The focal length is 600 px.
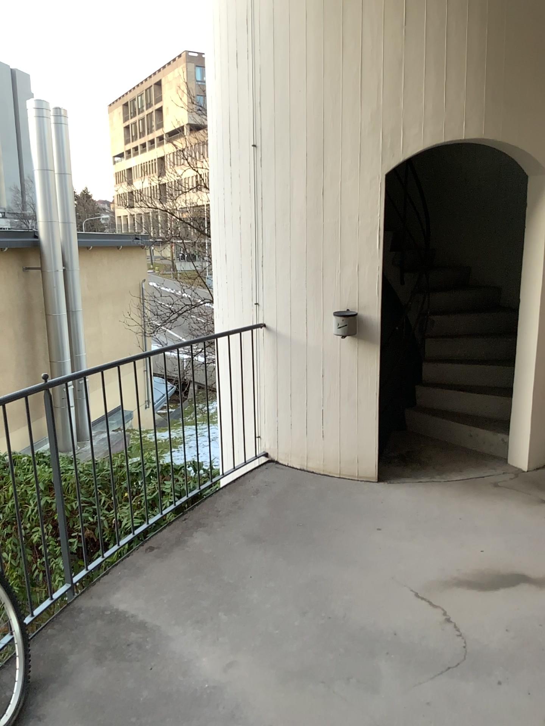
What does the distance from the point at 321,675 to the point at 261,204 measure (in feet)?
9.62

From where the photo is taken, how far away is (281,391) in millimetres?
4246

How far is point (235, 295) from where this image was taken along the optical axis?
4.43 metres

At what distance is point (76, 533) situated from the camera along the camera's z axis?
2.83 metres

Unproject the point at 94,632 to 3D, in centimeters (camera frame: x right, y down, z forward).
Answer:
(-74, 115, 249)

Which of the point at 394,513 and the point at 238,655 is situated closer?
the point at 238,655

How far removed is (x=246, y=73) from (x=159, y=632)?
3451mm

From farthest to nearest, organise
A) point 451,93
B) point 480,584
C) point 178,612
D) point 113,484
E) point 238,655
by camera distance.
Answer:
point 451,93
point 113,484
point 480,584
point 178,612
point 238,655

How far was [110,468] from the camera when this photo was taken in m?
3.06

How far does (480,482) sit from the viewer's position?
13.1 ft

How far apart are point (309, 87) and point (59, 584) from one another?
3.12m

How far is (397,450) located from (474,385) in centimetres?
87

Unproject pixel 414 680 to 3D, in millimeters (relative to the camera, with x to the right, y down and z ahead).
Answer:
(527, 1201, 2217)

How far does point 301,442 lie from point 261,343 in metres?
0.76

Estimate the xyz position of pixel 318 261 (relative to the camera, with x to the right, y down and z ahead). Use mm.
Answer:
(304, -614, 3922)

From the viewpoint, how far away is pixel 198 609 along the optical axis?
2.63 m

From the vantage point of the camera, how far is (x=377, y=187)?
3.68 meters

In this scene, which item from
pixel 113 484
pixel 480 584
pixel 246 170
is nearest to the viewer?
pixel 480 584

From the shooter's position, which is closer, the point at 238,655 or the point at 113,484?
the point at 238,655

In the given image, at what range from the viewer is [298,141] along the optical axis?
12.6ft

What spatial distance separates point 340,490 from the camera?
389 cm

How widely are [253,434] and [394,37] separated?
2854mm

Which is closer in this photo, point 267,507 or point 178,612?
point 178,612
